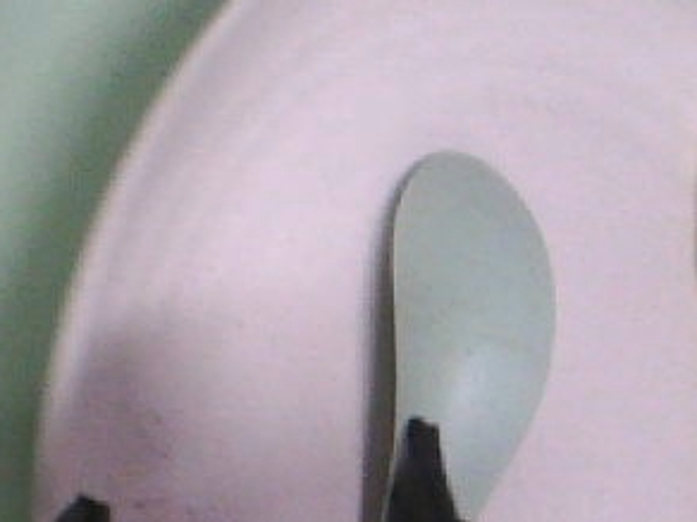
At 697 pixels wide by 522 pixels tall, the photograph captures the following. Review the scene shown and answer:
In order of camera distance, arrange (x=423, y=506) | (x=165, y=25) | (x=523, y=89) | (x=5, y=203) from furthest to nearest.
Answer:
(x=523, y=89) > (x=165, y=25) > (x=5, y=203) > (x=423, y=506)

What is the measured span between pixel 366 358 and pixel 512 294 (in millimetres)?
28

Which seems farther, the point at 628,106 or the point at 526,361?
the point at 628,106

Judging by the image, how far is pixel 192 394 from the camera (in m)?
0.181

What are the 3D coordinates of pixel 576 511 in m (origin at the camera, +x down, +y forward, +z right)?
(0.048, 0.226, 0.044)

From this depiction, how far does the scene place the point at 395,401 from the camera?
0.198 m

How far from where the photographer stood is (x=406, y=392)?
0.196m

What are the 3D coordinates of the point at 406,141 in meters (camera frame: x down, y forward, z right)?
(-0.021, 0.211, 0.010)

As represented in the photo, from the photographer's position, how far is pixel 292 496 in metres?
0.188

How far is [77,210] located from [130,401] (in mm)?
33

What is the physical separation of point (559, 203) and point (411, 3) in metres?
0.053

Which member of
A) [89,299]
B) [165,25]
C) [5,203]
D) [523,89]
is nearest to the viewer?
[89,299]

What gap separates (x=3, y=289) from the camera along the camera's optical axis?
171 millimetres

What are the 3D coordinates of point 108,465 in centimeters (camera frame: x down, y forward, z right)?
(2.9, 16.2, -3.4)

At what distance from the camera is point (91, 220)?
0.182 m

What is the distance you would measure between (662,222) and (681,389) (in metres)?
0.035

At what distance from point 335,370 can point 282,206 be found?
0.095ft

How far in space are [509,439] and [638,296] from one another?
0.056 metres

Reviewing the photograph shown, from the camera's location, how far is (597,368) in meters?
0.235

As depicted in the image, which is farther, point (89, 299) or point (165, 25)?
point (165, 25)

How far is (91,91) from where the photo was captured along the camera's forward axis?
0.609 ft

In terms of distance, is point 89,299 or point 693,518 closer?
point 89,299

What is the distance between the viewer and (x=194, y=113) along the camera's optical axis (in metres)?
0.166
